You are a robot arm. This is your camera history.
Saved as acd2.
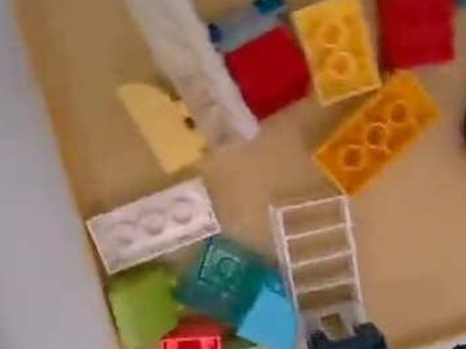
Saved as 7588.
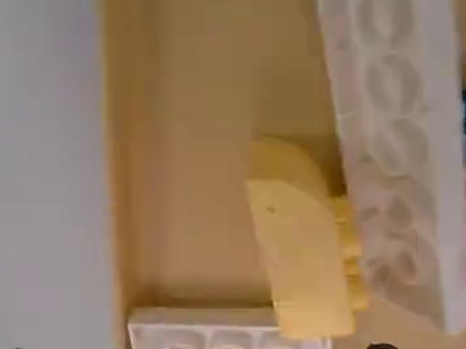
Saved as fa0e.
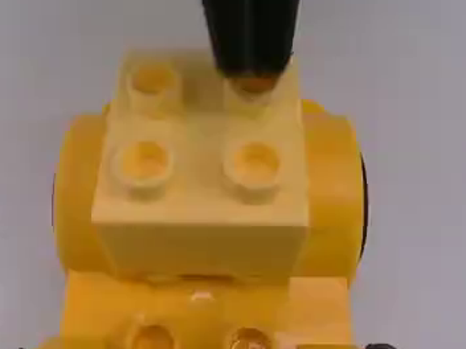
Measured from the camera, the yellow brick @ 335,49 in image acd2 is 25.4 centimetres away.
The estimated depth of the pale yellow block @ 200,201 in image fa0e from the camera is 8.0 centimetres.
